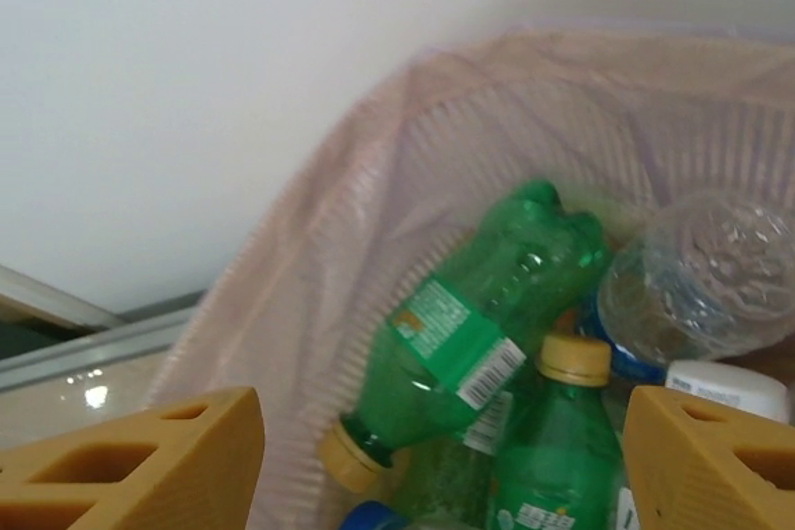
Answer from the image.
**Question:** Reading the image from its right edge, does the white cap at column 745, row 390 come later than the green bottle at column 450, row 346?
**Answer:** no

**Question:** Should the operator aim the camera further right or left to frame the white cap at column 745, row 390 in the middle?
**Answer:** right

